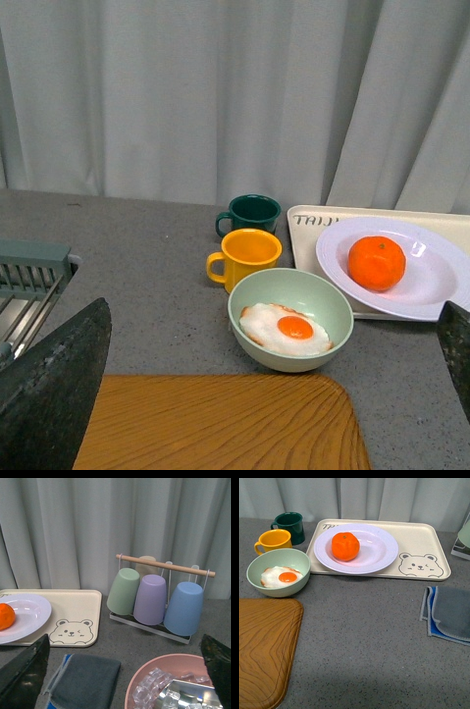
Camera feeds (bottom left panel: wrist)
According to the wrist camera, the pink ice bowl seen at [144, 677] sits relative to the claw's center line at 0.201m down.
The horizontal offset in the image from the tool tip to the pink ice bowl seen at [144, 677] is 0.054m to the right.
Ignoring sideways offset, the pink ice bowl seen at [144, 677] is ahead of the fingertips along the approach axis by 0.127m.
